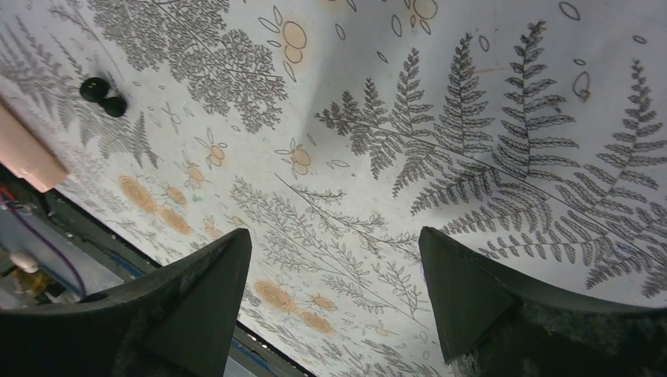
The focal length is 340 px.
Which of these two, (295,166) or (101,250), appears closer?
(295,166)

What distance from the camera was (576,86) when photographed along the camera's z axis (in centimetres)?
10.3

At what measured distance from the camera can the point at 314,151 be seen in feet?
0.553

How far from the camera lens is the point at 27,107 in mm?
282

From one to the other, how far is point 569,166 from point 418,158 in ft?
0.177

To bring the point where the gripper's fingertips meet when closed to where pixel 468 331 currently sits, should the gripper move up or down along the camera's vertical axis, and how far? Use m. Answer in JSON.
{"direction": "down", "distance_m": 0.021}

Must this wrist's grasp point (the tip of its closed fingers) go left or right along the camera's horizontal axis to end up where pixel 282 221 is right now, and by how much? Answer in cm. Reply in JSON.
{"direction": "left", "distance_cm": 3.4}

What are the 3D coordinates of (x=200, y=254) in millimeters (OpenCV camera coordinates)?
(-43, 20, 107)

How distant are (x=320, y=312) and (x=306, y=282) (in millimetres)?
38

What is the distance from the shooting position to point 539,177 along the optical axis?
12.6 cm

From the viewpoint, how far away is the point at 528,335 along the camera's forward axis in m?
0.064

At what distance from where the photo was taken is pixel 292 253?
0.773 ft

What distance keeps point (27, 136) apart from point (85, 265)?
1.015 ft

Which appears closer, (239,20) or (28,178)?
(239,20)

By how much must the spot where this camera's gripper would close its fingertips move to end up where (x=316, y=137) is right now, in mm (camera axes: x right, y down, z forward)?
(-9, -44, 13)

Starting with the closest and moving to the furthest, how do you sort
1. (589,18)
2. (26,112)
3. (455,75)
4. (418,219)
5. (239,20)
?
(589,18) < (455,75) < (239,20) < (418,219) < (26,112)

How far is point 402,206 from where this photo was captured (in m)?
0.165

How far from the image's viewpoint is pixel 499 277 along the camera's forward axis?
0.087 meters

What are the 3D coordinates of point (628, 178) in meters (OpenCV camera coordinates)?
(0.098, -0.005, 0.113)

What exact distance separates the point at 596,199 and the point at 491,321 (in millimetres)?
76

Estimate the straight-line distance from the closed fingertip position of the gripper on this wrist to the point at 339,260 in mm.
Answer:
71

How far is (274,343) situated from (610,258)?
1.061 feet

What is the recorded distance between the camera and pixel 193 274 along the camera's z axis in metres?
0.091

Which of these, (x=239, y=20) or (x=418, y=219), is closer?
(x=239, y=20)

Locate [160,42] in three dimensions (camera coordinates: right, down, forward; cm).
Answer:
(-8.8, -7.5, 16.9)

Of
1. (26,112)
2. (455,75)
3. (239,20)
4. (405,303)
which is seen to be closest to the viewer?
(455,75)

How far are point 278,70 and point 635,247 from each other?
0.158 meters
